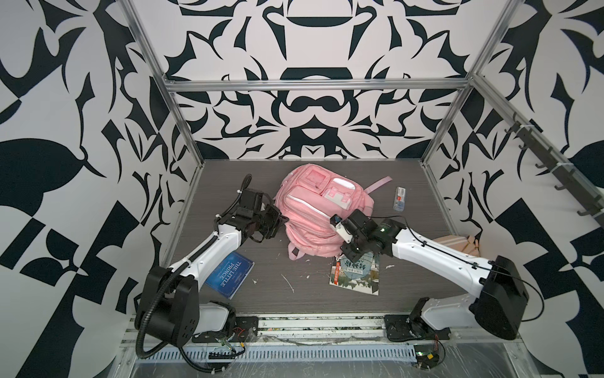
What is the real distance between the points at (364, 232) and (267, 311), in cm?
43.9
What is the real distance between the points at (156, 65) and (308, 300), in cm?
101.6
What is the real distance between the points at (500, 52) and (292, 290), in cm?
109.6
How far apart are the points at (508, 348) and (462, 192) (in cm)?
54.8
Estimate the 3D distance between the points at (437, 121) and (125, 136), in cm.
126.5
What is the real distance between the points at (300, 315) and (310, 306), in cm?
4.5
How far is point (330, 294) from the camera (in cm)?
83.2
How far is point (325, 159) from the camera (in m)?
1.308
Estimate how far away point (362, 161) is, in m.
1.258
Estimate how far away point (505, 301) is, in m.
0.414
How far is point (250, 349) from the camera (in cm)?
71.9
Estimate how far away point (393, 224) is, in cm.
58.8
